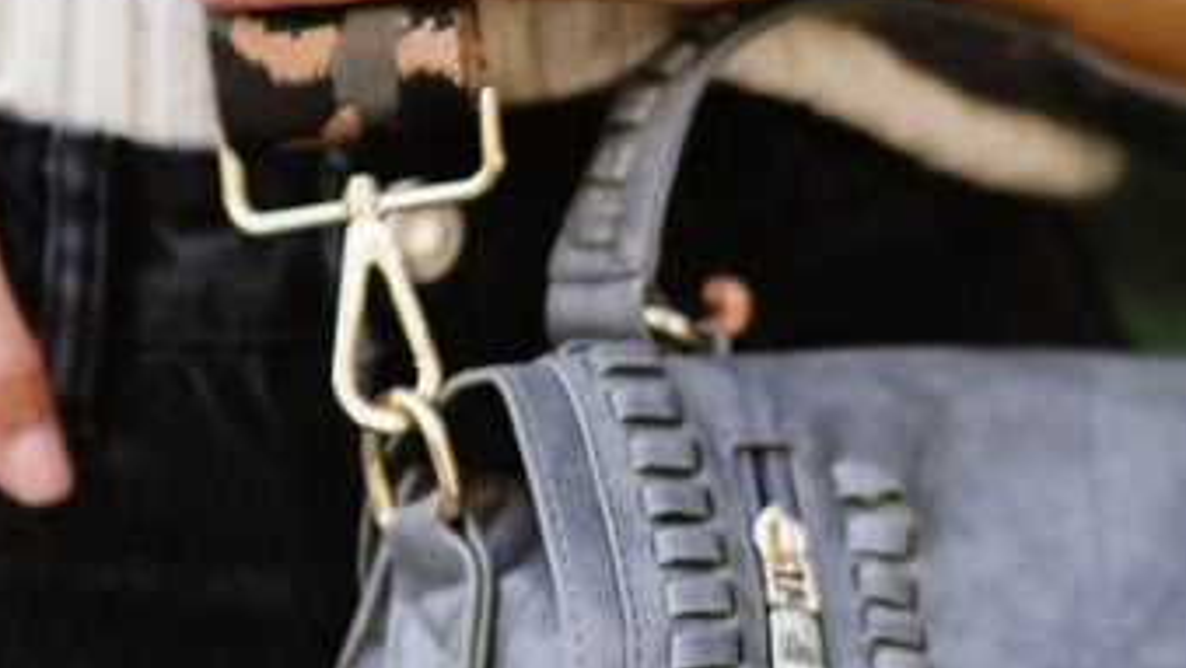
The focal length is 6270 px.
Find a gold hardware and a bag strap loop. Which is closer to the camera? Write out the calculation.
Gold hardware: at (390, 285), depth ≈ 106.9 cm
Bag strap loop: at (984, 64), depth ≈ 117.6 cm
Compare the depths: 106.9 < 117.6
Answer: gold hardware
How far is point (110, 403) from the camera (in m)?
1.112
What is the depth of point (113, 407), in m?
1.112
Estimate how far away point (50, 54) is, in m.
1.125
